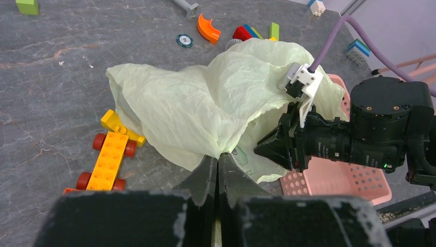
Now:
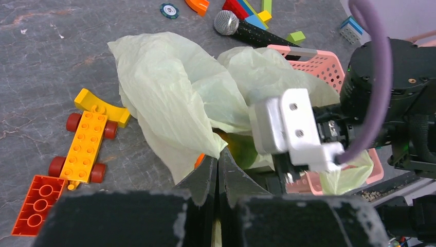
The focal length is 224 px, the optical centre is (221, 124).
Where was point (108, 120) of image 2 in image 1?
[129, 139]
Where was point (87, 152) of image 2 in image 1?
[110, 168]
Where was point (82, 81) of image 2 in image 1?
[106, 104]
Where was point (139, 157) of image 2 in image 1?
[155, 173]
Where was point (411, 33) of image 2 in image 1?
[418, 55]
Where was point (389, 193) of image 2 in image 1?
[405, 214]
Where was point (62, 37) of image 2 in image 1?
[92, 67]
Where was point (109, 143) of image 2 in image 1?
[129, 161]
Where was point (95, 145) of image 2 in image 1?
[117, 162]
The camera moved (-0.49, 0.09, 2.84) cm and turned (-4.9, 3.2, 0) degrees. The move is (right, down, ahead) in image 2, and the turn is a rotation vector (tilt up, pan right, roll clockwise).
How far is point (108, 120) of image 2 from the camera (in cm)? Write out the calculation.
In image 1: (129, 139)
Lens distortion: small
With the camera's turn undone = (129, 139) rotated by (4.9, -3.2, 0) degrees = (114, 120)
Disparity in x = 114 − 108 = 6 px, too small to triangulate
Depth ≈ 33.3 cm
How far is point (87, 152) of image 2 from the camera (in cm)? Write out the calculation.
In image 1: (110, 168)
Lens distortion: small
With the camera's turn undone = (110, 168) rotated by (4.9, -3.2, 0) degrees = (96, 149)
Disparity in x = 96 − 87 = 9 px, too small to triangulate
Depth ≈ 29.4 cm
